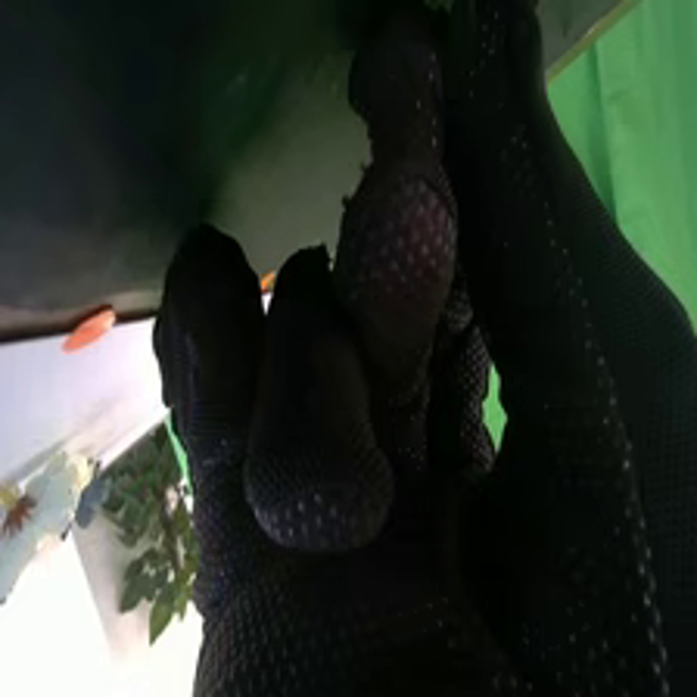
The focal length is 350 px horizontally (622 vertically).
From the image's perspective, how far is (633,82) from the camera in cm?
107.3

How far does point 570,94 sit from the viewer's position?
3.636 ft

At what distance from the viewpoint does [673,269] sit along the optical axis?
1.057 m

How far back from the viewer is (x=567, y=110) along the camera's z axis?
1107 millimetres

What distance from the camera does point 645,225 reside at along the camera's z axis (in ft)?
3.494

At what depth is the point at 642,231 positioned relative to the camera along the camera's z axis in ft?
3.496

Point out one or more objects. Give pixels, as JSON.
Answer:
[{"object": "dark mat", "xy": [94, 172]}]

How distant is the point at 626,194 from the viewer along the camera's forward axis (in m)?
1.071
